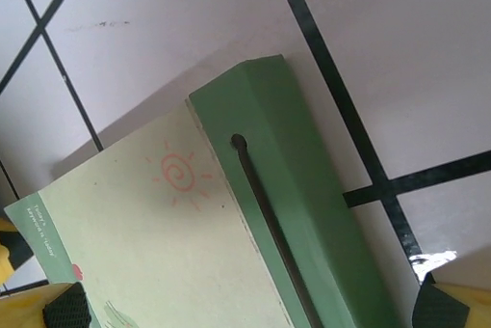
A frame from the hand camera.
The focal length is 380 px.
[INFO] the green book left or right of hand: left
